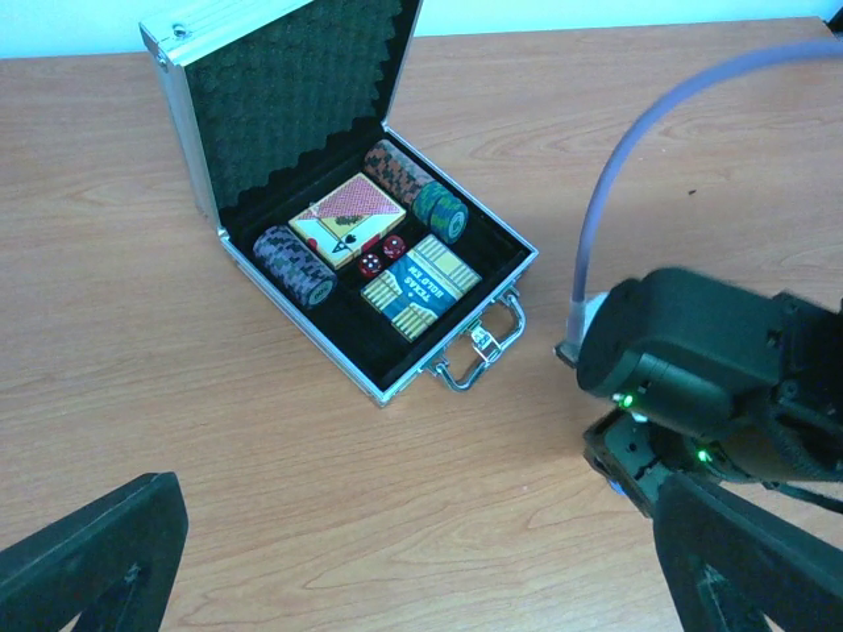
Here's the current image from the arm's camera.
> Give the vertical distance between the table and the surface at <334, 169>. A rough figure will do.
about 3 cm
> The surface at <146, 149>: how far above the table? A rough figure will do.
about 0 cm
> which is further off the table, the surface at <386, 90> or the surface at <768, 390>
the surface at <768, 390>
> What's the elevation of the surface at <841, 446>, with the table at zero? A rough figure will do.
about 25 cm
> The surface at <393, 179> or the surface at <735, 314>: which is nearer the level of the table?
the surface at <393, 179>
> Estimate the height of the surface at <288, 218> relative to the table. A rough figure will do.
about 3 cm
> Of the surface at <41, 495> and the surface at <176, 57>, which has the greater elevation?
the surface at <176, 57>
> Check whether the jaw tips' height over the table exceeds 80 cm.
no
